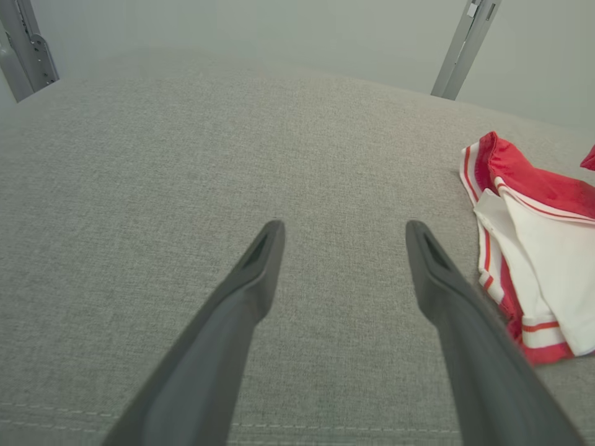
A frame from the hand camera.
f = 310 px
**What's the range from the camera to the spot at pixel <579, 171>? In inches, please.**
~12.3 inches

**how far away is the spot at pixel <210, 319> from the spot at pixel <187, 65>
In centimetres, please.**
~40.4 centimetres

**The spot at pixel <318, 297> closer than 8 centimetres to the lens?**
No

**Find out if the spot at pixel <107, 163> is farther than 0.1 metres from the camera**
Yes

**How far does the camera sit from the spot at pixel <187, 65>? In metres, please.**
~0.388 metres

